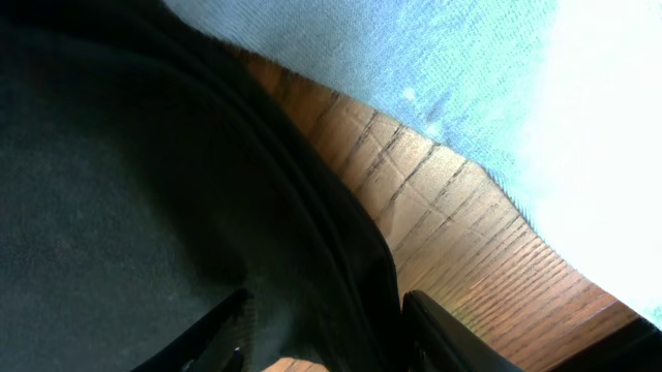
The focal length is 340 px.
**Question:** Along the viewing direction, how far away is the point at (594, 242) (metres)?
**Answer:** 0.114 m.

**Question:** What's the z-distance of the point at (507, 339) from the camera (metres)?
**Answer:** 0.146 m.

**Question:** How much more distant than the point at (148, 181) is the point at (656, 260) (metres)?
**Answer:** 0.039 m.

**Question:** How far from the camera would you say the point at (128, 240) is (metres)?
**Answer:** 0.092 m.

